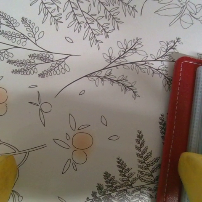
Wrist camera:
For the log: distance between point <38, 97> and point <65, 67>, in cm? 2.5 cm.
Estimate the camera's range to the red card holder at <171, 126>. I need it in cm. 10.1 cm.
Could you work out the distance between the red card holder at <171, 126> and point <73, 10>, in cm? 9.4 cm.
Estimate how far from the lens point <114, 94> is. I need it in cm. 10.4 cm.
